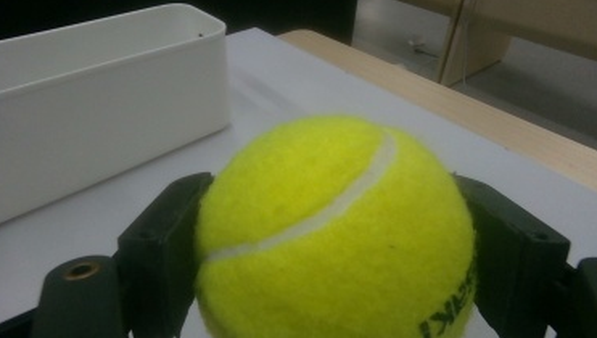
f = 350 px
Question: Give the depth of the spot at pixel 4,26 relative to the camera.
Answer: Approximately 0.860m.

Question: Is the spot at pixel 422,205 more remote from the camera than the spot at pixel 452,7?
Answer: Nope.

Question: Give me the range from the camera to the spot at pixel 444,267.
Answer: Approximately 0.067m.

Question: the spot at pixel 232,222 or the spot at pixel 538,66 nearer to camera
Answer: The spot at pixel 232,222.

